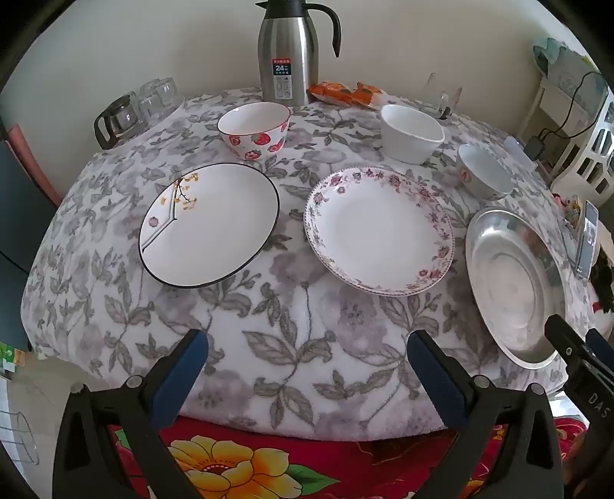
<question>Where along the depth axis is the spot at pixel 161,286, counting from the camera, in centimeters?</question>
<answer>24.3 centimeters</answer>
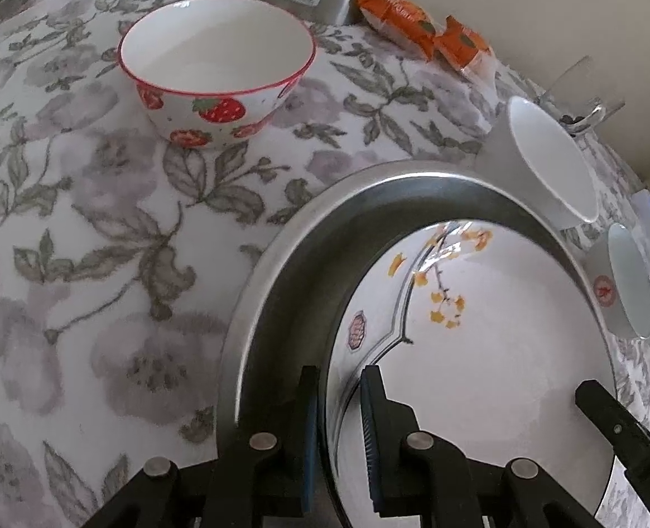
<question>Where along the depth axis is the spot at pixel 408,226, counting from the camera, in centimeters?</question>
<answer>14.6 centimeters</answer>
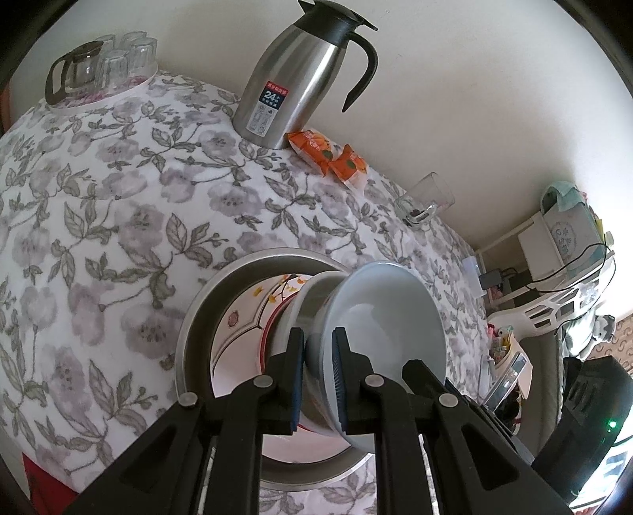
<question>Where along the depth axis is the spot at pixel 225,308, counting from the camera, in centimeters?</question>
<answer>18.9 centimeters</answer>
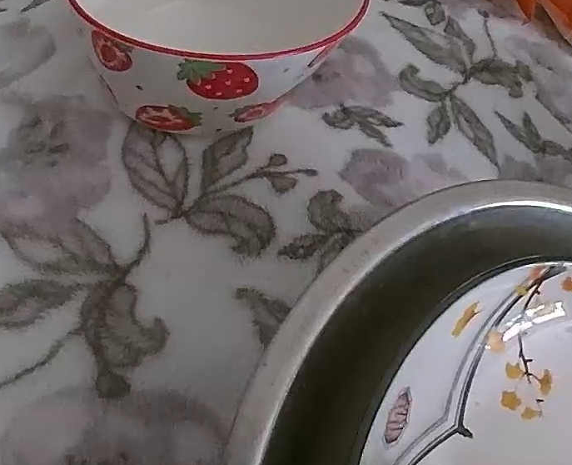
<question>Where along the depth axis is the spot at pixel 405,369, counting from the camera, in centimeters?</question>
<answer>12.0 centimeters</answer>
